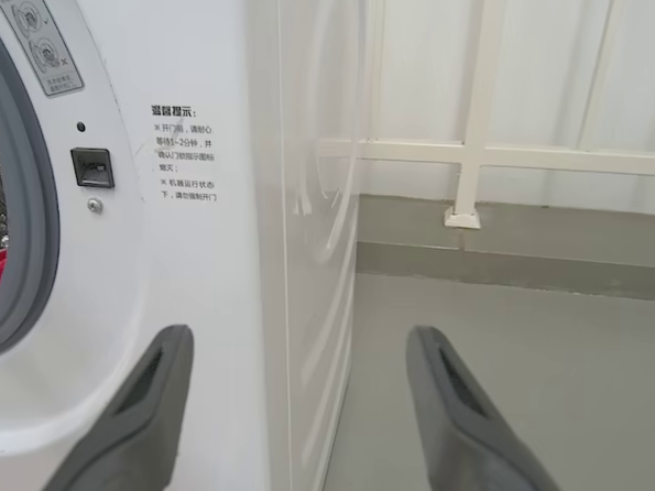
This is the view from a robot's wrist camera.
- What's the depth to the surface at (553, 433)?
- Approximately 727 millimeters.
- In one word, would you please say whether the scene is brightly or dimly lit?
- Brightly
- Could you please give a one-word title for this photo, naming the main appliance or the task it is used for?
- Laundry
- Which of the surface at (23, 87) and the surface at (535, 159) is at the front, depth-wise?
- Going with the surface at (23, 87).
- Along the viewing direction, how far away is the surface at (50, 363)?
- 359 millimeters from the camera.
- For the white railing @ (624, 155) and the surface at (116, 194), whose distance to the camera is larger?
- It's the white railing @ (624, 155).
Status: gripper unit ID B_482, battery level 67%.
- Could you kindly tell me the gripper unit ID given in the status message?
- The gripper unit ID is B_482.
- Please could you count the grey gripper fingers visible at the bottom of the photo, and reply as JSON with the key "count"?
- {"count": 2}
